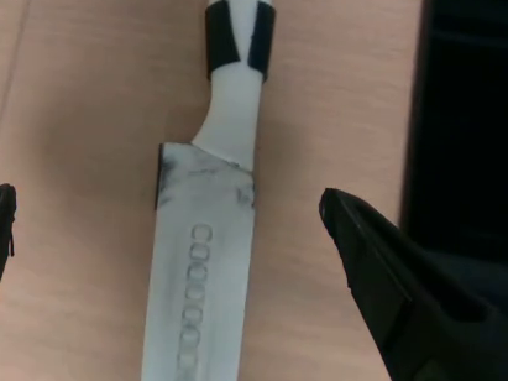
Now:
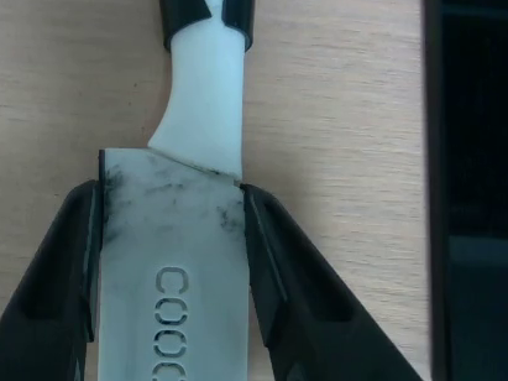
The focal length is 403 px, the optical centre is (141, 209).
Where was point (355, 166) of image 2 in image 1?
[358, 172]
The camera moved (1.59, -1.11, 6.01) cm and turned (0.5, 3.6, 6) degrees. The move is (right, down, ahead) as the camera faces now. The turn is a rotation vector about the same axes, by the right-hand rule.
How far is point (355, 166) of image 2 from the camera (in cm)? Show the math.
Match in image 1: (358, 172)
Lens distortion: small
Corrected for the turn = (358, 172) rotated by (-0.5, -3.6, -6) degrees = (322, 156)
Parallax in x = 322 − 355 = -33 px
Pixels from centre = 322 − 141 = 181 px
Depth = (focal length × move right − pixels from centre × move ahead) ÷ parallax = (403 × 1.59 − 181 × 6.01) ÷ (-33) = (640.77 − 1087.81) ÷ (-33) = -447.04 ÷ (-33) = 13.5 cm
